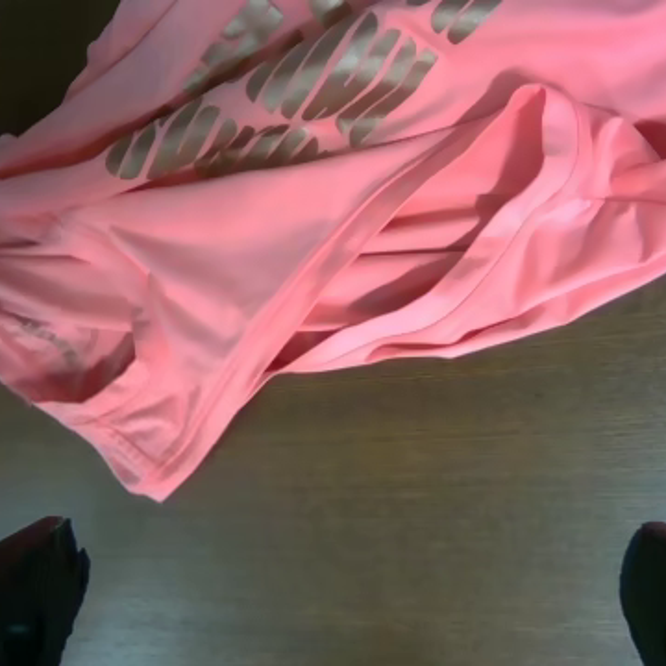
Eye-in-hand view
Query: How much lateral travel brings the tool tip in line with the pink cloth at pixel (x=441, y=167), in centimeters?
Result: 4.2 centimeters right
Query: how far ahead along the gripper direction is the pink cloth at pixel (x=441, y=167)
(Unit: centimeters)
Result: 22.9 centimeters
